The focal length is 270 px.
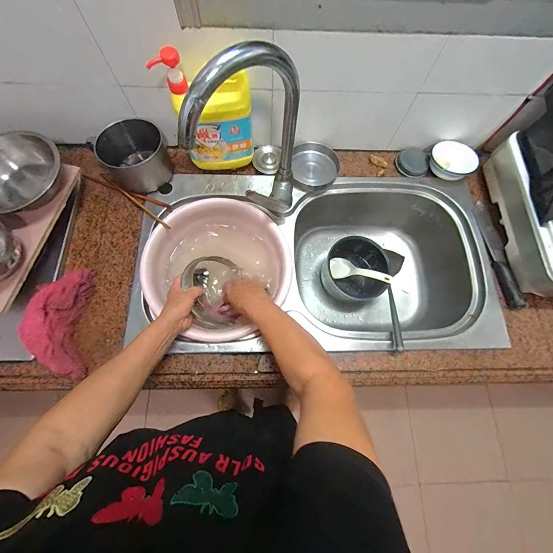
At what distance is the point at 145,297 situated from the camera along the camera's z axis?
0.56 meters

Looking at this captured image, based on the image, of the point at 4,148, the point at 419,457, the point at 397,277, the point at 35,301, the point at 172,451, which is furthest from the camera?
the point at 419,457

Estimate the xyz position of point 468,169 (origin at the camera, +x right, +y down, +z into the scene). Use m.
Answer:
(0.476, -0.264, 0.659)

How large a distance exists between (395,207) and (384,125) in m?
0.21

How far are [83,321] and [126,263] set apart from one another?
14.6 centimetres

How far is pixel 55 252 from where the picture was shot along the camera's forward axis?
56.5 cm

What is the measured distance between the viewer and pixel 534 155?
0.60 m

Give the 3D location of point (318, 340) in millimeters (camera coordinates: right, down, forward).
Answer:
(87, 131, 547)

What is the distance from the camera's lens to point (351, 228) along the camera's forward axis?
0.81 meters

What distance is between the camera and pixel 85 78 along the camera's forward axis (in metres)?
0.78

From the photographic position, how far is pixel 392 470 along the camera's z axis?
124.9 centimetres

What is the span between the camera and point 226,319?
23.73 inches

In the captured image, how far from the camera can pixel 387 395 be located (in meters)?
1.36

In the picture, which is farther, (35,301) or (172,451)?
(35,301)

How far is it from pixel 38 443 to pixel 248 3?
0.67 meters

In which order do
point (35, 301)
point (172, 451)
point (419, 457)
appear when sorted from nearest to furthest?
point (172, 451) → point (35, 301) → point (419, 457)

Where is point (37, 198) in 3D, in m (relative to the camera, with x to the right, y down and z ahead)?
(-0.467, -0.153, 0.520)

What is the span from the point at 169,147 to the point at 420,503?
167.2cm

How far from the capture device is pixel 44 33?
65.1 cm

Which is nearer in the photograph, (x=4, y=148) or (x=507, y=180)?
(x=4, y=148)

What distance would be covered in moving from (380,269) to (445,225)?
0.648ft

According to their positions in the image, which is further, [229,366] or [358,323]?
[358,323]

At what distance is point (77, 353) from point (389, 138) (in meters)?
0.85
